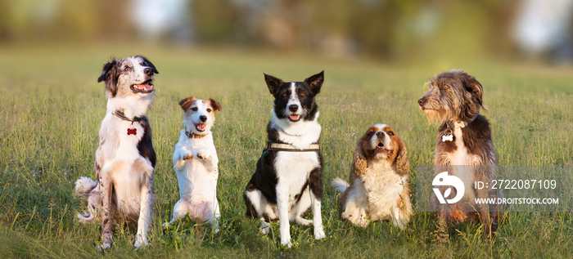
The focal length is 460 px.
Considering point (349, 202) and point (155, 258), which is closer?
point (155, 258)

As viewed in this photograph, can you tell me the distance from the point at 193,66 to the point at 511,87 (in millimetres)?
7603

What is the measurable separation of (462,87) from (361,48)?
76.4 inches

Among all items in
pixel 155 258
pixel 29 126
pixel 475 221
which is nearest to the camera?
pixel 155 258

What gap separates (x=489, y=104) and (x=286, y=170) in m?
5.99

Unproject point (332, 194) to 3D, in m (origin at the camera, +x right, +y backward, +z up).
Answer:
(0.65, -6.55, -0.91)

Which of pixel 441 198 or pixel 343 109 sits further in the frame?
pixel 343 109

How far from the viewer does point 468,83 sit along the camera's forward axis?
5.09 m

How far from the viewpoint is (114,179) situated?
4828 mm

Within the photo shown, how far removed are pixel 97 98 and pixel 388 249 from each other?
23.8 ft

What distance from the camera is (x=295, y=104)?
4.73 meters

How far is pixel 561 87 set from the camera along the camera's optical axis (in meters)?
10.4

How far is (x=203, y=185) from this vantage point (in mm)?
5141

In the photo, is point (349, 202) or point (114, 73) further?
point (349, 202)

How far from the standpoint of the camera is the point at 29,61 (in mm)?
4871

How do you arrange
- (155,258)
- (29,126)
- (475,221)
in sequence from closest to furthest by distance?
(155,258) → (475,221) → (29,126)

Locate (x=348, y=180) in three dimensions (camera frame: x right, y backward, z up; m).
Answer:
(0.92, -6.89, -0.75)

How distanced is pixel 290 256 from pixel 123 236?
1.75m

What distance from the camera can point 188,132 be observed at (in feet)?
16.6

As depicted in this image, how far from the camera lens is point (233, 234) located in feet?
16.8

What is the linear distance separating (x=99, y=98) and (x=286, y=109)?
6174mm

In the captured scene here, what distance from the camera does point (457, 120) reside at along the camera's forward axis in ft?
16.8

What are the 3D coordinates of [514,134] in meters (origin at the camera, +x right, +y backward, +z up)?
(3.87, -7.87, -0.08)
